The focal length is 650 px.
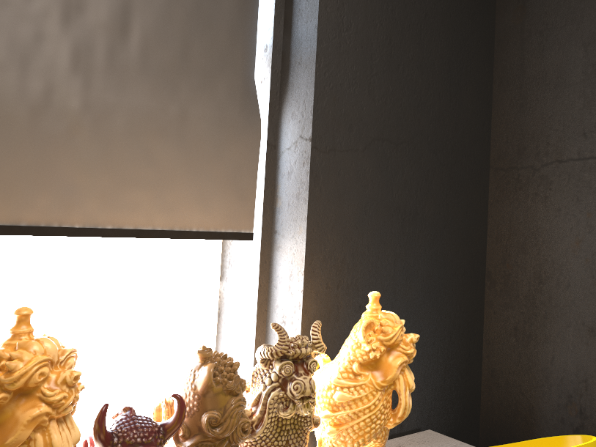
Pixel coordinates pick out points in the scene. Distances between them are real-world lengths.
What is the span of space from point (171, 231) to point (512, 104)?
5.59ft

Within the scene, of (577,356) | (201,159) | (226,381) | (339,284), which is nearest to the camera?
(226,381)

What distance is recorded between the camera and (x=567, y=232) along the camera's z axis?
277 cm

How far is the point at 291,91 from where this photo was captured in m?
2.49

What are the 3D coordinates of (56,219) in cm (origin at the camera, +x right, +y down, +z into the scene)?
(-76, -1, 205)

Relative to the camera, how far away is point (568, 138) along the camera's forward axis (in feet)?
9.09

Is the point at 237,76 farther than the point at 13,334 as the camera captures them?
Yes

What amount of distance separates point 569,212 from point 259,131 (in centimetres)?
137

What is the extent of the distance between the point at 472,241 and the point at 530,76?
801mm

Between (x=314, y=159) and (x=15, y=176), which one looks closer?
(x=15, y=176)

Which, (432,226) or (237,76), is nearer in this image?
(237,76)

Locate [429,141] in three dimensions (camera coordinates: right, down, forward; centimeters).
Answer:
(57, -36, 280)

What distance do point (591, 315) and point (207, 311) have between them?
158cm

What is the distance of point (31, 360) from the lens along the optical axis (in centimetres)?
134

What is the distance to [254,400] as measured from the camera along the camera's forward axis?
1859mm

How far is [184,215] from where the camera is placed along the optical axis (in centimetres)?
232

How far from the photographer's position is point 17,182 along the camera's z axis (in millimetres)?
1964

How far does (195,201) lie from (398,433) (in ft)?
4.24

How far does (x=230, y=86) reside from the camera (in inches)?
95.0

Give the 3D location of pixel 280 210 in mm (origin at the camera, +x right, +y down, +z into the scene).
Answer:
(-68, -51, 2522)

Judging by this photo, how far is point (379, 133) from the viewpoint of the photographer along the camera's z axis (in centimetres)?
261

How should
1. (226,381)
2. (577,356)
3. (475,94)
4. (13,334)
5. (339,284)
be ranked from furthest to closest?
(475,94), (577,356), (339,284), (226,381), (13,334)

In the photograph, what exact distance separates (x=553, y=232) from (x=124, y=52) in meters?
1.92
